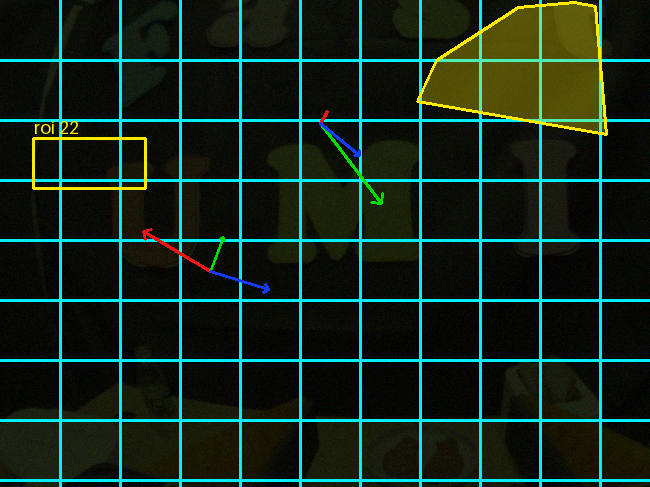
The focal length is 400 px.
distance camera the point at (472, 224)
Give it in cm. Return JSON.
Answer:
{"result_cm": 86.0}
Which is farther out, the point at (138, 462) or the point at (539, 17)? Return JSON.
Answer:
{"result": "point at (539, 17)"}
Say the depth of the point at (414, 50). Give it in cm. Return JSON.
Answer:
{"result_cm": 85.6}
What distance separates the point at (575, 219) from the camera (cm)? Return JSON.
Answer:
{"result_cm": 80.4}
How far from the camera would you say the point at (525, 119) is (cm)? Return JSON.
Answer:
{"result_cm": 82.9}
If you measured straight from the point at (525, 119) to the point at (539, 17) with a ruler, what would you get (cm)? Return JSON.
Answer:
{"result_cm": 39.2}
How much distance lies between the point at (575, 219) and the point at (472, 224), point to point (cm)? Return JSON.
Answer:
{"result_cm": 27.0}
